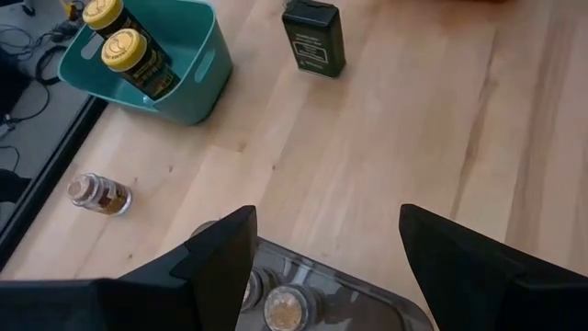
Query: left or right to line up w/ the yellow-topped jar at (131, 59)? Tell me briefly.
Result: Left, as far as I can tell.
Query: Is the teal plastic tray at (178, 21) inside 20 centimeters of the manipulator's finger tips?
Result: No
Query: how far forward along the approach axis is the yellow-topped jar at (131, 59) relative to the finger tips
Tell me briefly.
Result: Estimated 23.7 centimeters.
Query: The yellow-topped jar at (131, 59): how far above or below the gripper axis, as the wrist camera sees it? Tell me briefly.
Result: Roughly 5.7 centimeters up.
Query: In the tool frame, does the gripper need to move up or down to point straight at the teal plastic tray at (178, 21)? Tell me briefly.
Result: Go up.
